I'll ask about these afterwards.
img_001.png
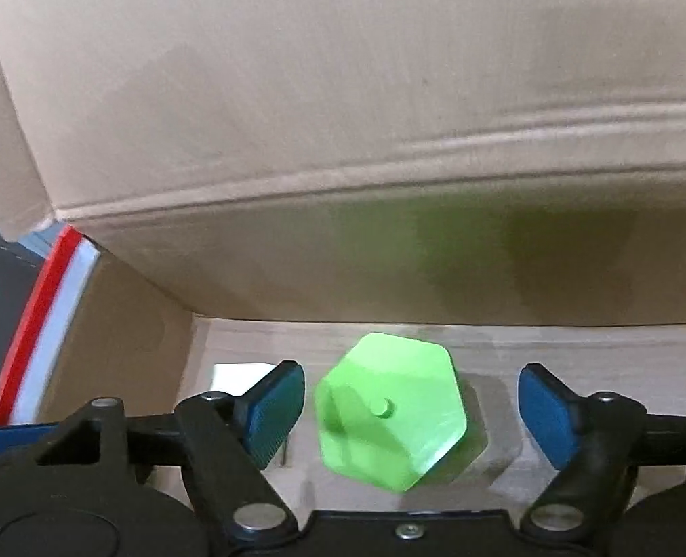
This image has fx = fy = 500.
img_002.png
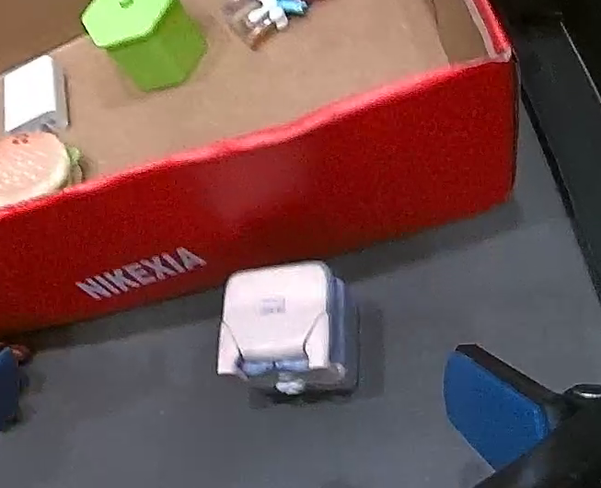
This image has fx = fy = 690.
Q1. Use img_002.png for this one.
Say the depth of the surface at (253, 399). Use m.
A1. The surface at (253, 399) sits 0.269 meters from the camera.

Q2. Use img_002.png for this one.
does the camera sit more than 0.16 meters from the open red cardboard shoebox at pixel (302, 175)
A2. yes

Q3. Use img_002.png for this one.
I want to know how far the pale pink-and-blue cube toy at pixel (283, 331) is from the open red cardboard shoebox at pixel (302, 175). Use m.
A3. The distance separating the pale pink-and-blue cube toy at pixel (283, 331) and the open red cardboard shoebox at pixel (302, 175) is roughly 0.054 meters.

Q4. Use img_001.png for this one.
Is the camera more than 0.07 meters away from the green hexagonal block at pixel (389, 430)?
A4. yes

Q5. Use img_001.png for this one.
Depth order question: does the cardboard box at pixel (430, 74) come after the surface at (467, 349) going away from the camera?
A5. no

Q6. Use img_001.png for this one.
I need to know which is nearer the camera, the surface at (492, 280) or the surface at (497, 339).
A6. Between the surface at (497, 339) and the surface at (492, 280), the nearer to the camera turns out to be the surface at (492, 280).

